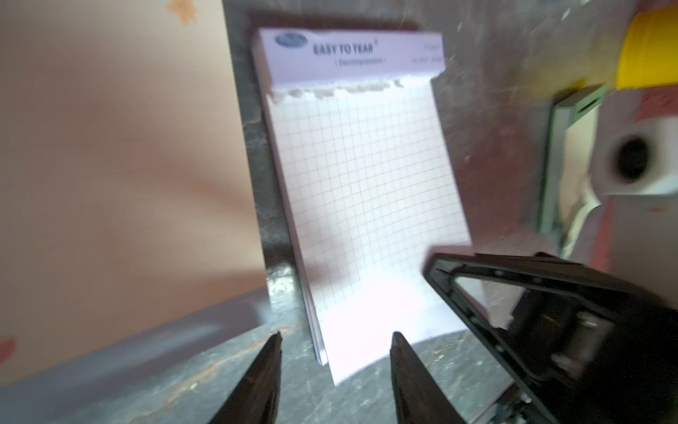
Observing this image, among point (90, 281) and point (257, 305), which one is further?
point (257, 305)

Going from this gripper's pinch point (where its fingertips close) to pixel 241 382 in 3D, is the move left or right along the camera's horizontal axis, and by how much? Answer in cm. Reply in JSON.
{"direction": "left", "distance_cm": 2.8}

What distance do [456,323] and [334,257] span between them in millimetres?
91

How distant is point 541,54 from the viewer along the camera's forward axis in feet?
0.689

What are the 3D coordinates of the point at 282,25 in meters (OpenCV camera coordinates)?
(-0.021, -0.066, 0.091)

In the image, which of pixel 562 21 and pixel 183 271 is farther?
pixel 562 21

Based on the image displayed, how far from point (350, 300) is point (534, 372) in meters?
0.090

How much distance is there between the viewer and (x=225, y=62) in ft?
0.247

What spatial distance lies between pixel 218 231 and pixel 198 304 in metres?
0.026

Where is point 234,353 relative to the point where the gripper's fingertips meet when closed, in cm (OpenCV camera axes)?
(-4.6, 1.0, 1.2)

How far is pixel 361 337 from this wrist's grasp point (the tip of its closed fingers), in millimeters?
31

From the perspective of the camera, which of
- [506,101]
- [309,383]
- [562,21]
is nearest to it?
[309,383]

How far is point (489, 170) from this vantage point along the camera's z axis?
202mm

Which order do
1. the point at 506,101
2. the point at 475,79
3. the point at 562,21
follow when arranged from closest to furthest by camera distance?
the point at 475,79
the point at 506,101
the point at 562,21

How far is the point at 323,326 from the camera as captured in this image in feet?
0.372

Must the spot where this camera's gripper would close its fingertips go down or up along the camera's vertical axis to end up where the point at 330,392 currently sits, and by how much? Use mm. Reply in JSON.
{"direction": "down", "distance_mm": 56}

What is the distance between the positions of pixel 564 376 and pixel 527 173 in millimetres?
200

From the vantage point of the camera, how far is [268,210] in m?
0.103

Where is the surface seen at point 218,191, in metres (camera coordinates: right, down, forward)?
(-0.041, -0.006, 0.082)

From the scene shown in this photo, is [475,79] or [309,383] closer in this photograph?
[309,383]

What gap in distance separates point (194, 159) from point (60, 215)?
3.5 cm

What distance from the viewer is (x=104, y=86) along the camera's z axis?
61 mm

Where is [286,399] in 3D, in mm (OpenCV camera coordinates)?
(-27, 96, 130)

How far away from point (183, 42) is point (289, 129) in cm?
4.0

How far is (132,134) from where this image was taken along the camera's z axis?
0.067 metres

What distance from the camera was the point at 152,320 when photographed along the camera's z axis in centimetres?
8.0

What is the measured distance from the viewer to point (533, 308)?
0.414 ft
